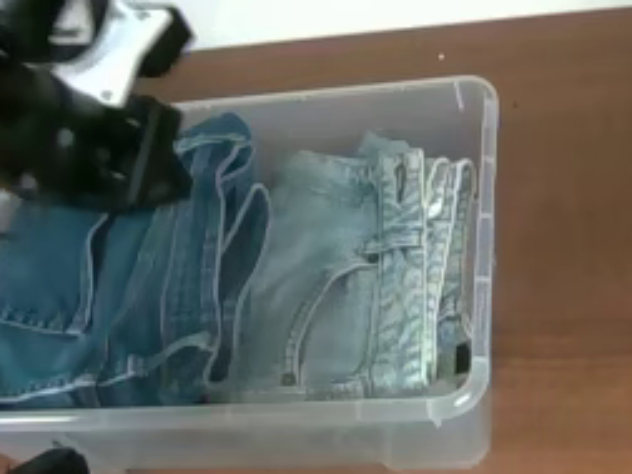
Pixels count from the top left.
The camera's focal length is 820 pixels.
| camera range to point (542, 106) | 75.9 cm. |
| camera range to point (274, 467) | 62.4 cm. |
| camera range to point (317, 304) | 57.9 cm. |
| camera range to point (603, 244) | 64.7 cm. |
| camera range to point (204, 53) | 96.2 cm. |
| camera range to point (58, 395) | 57.2 cm. |
